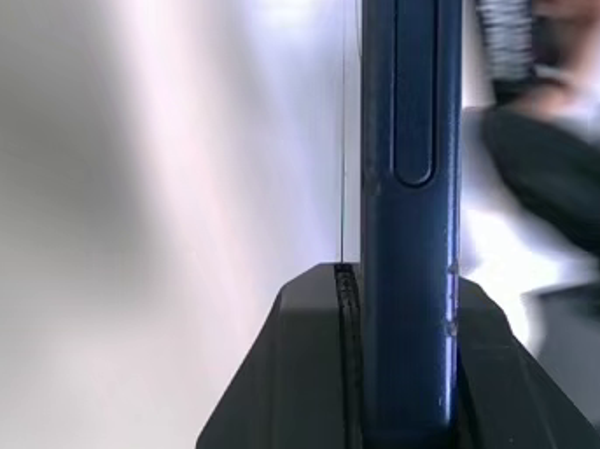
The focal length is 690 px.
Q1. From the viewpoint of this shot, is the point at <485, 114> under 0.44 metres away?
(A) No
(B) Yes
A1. (B)

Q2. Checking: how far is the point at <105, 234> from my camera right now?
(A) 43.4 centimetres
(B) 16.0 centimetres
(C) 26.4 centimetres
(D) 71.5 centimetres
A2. (B)

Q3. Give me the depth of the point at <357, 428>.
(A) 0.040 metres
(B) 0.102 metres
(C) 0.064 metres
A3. (C)

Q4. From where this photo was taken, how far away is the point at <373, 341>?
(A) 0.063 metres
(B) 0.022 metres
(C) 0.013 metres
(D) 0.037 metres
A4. (A)

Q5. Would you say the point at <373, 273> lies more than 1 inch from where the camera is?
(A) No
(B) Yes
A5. (B)

